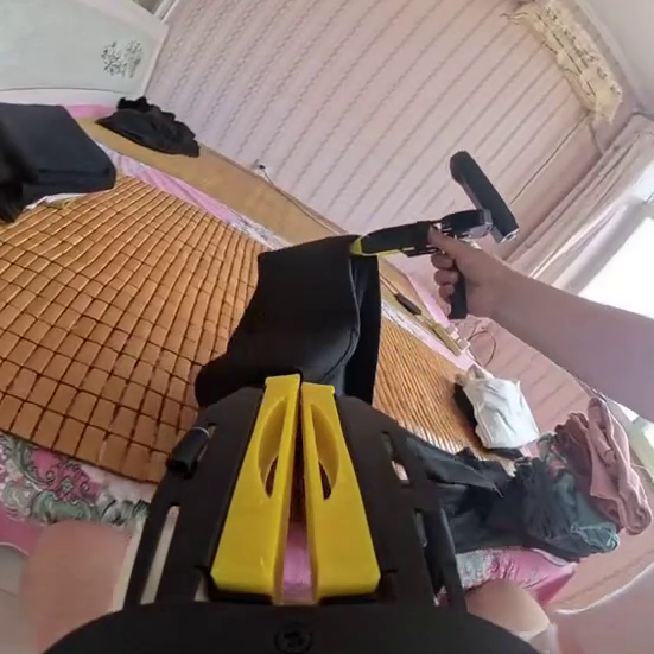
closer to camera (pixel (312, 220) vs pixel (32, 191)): pixel (32, 191)
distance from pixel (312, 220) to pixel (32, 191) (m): 1.6
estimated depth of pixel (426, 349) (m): 1.4
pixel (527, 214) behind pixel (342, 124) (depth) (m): 0.4
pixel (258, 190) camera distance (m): 1.7
